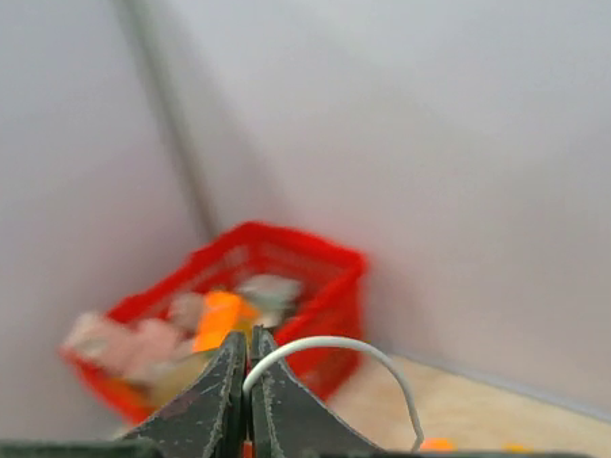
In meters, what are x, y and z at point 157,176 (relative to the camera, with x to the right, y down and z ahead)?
(-0.292, -0.102, 1.037)

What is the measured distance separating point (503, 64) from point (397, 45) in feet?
0.446

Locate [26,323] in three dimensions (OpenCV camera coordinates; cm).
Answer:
(-47.2, 15.8, 85.0)

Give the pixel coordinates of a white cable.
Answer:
[338,343]

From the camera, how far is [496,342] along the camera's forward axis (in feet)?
2.871

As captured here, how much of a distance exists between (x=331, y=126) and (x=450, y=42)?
227 millimetres

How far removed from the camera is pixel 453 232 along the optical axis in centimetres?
81.5

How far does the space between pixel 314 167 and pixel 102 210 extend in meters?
0.392

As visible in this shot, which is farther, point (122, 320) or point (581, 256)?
point (122, 320)

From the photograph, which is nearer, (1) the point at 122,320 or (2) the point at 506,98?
(2) the point at 506,98

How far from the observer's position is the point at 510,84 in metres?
0.661

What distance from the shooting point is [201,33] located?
89.6 cm

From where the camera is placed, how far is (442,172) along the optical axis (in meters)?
0.773

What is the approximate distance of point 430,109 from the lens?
73.5 centimetres

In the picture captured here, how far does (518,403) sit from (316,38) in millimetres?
643

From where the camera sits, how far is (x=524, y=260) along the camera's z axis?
0.769 metres

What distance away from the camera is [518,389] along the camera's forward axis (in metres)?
0.880

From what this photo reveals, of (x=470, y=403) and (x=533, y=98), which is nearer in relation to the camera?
(x=533, y=98)
